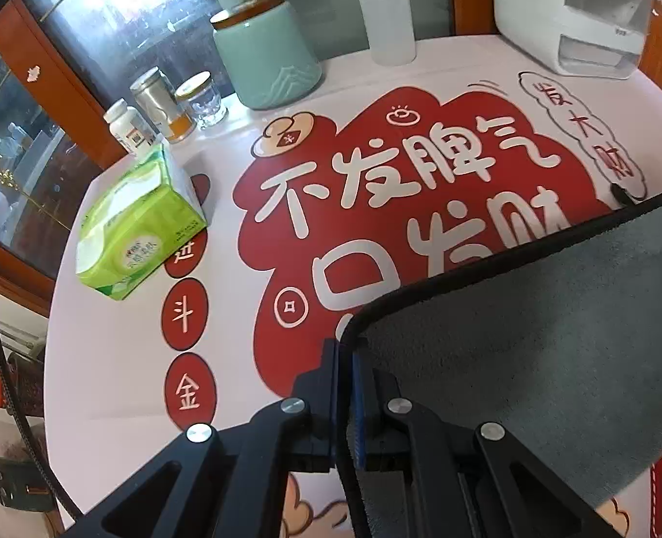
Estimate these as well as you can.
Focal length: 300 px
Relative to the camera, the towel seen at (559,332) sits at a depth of 147 mm.
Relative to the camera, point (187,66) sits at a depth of 346 mm.
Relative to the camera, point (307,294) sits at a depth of 211 mm.
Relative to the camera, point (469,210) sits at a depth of 208 mm.
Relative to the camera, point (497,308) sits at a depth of 165 mm.
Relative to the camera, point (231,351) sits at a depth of 207 mm.
